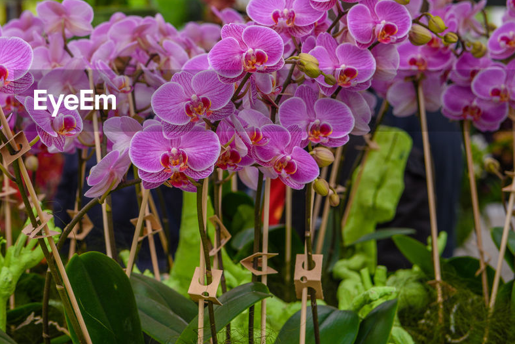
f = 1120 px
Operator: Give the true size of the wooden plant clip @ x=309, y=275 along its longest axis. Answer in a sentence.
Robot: My estimate is 3.9 centimeters.
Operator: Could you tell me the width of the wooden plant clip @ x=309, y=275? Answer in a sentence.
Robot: My estimate is 2.6 centimeters.
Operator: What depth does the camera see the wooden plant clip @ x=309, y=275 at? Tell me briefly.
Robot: Maybe 102.3 centimeters.
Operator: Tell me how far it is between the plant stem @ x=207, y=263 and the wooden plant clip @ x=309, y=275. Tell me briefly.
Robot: Looks like 10.1 centimeters.
